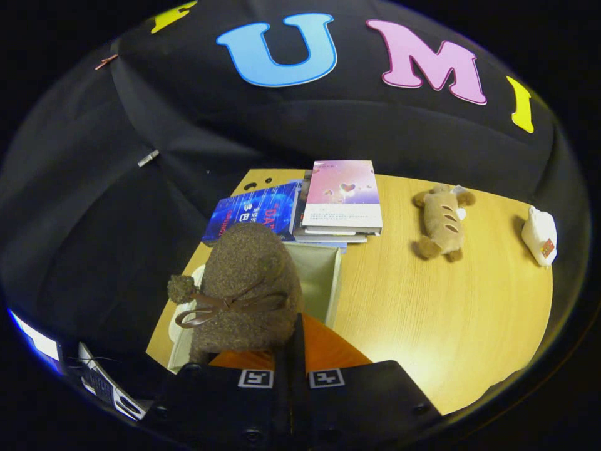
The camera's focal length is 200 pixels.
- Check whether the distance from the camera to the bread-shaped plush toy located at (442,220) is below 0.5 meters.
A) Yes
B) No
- A) Yes
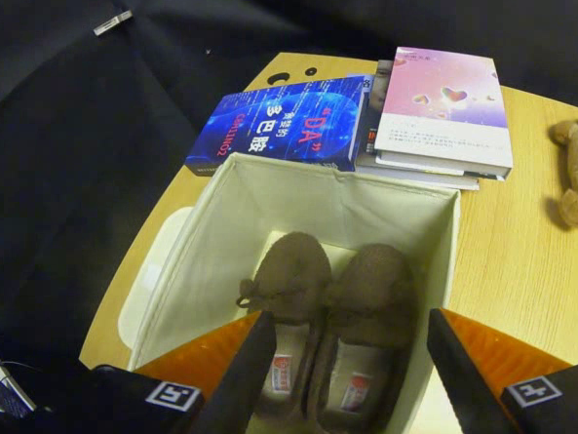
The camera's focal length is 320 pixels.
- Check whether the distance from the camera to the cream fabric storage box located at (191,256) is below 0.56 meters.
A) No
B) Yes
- B) Yes
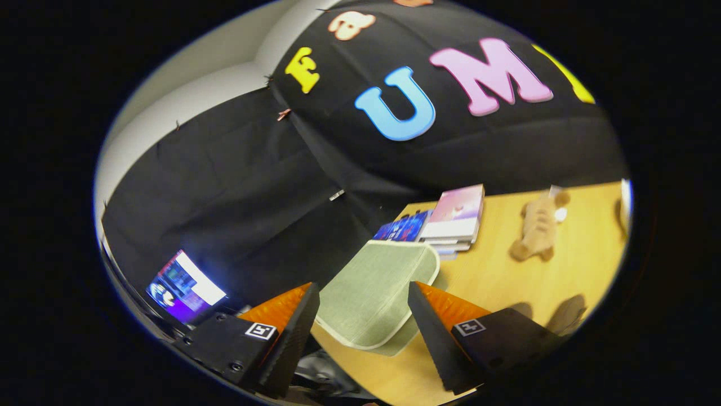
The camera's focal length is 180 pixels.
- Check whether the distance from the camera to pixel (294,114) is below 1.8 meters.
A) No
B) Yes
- B) Yes
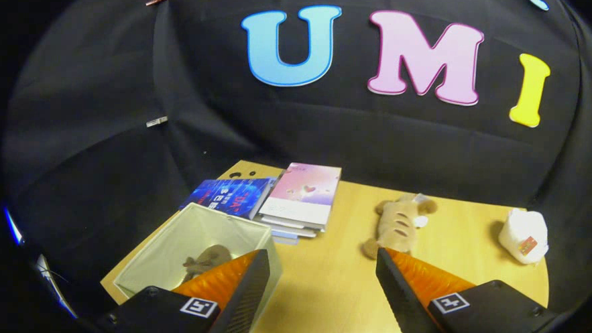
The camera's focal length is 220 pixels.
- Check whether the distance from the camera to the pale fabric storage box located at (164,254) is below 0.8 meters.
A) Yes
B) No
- A) Yes
